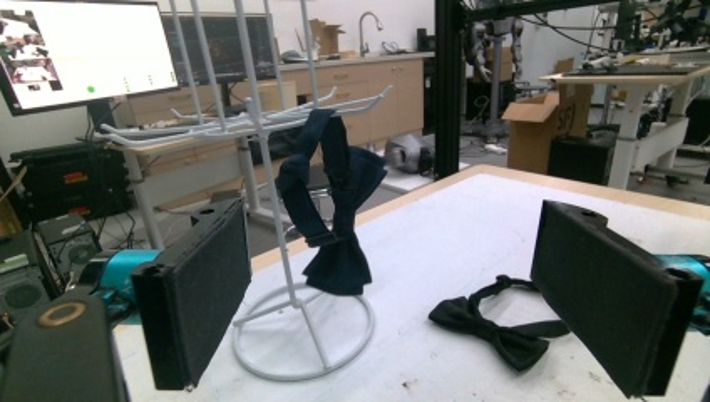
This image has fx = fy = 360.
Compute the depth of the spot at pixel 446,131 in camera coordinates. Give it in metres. 1.508 metres
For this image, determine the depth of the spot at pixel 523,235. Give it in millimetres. 487 millimetres
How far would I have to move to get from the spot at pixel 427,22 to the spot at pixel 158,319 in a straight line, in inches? 165.4 inches
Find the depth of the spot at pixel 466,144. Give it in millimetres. 3345 millimetres
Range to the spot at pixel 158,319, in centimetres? 6.4 centimetres
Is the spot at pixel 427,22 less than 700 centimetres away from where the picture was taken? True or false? true
